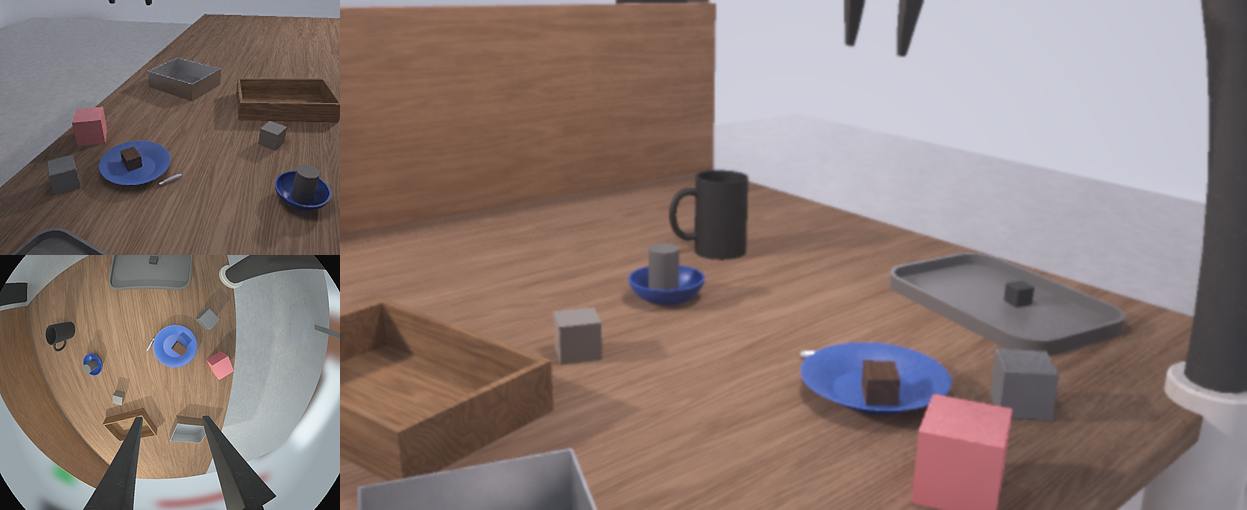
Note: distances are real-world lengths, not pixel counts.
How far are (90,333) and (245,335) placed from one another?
150.1cm

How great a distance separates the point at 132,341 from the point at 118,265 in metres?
0.291

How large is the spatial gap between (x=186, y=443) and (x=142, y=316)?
70.6 cm

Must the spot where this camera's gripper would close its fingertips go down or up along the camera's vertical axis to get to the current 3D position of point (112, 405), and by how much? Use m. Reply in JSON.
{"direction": "down", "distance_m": 0.071}

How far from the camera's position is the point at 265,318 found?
40.68 inches

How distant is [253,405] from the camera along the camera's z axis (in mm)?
1720

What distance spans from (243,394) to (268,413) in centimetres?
115.4

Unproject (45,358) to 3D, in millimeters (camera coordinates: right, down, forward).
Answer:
(-642, -125, 367)

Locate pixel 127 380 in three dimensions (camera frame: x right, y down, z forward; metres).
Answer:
(-0.165, -0.007, 0.449)

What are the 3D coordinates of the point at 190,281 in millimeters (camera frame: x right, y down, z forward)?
(67, -325, 284)

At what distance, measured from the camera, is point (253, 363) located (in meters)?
1.340

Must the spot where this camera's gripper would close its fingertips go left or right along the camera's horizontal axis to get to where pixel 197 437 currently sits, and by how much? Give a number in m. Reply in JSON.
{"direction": "right", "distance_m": 0.152}

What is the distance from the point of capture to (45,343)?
13.03 inches

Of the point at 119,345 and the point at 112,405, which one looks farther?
the point at 112,405

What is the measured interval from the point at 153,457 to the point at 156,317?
87.1 centimetres

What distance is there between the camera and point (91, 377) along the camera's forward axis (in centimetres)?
43.5

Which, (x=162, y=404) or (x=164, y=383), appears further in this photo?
(x=162, y=404)

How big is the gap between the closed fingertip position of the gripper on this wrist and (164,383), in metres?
0.347

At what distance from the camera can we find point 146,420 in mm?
495

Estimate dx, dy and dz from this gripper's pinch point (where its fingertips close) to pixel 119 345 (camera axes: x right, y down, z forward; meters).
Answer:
(-0.179, -0.166, 0.266)

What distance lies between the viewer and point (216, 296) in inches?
12.13

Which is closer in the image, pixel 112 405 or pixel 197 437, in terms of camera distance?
pixel 112 405

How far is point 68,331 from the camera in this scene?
297 millimetres

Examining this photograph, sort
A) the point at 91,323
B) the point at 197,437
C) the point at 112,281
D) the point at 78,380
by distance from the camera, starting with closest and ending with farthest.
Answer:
the point at 112,281 → the point at 91,323 → the point at 78,380 → the point at 197,437

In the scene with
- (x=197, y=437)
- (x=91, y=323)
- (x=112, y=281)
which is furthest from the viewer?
(x=197, y=437)

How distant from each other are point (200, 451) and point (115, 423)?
1.978ft

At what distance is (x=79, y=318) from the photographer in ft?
1.031
